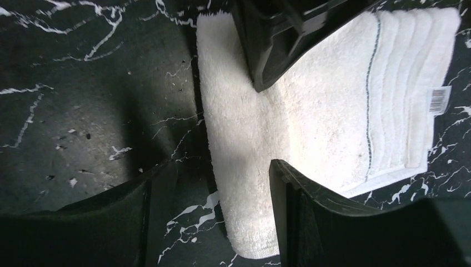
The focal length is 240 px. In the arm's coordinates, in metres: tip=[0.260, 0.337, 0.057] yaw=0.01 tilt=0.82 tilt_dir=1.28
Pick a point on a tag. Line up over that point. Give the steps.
Tag: pixel (439, 93)
Where the gripper would land: (211, 155)
Error right in the picture ≈ 0.232 m
Error up in the picture ≈ 0.051 m
Picture right, in the arm's axes = (cos(yaw), sin(yaw)) = (cos(0.01), sin(0.01)) = (1.000, 0.010)
Picture up, in the arm's axes = (-sin(yaw), cos(yaw)) = (-0.010, 1.000)
Move = error right · picture right + error up · picture up = 0.232 · (1.000, 0.010) + 0.051 · (-0.010, 1.000) = (0.231, 0.053) m
New position = tip + move = (0.260, 0.337) + (0.231, 0.053) = (0.491, 0.390) m
Distance to move = √(0.231² + 0.053²) = 0.237 m
Lined up before the move (within 0.02 m)? 0.237 ≥ 0.02, so no
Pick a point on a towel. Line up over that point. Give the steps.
Towel: pixel (332, 120)
Where the gripper would land: (211, 155)
Error right in the picture ≈ 0.104 m
Error up in the picture ≈ 0.024 m
Picture right, in the arm's axes = (cos(yaw), sin(yaw)) = (cos(0.01), sin(0.01)) = (1.000, 0.010)
Picture up, in the arm's axes = (-sin(yaw), cos(yaw)) = (-0.010, 1.000)
Move = error right · picture right + error up · picture up = 0.104 · (1.000, 0.010) + 0.024 · (-0.010, 1.000) = (0.104, 0.025) m
New position = tip + move = (0.260, 0.337) + (0.104, 0.025) = (0.364, 0.362) m
Distance to move = √(0.104² + 0.025²) = 0.107 m
Lined up before the move (within 0.02 m)? 0.107 ≥ 0.02, so no
